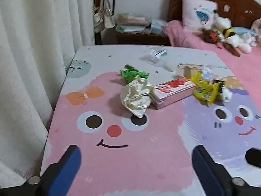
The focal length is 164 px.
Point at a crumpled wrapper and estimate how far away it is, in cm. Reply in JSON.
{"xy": [136, 97], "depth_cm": 39.4}
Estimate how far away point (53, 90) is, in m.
0.49
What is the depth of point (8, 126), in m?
0.25
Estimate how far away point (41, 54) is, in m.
0.41
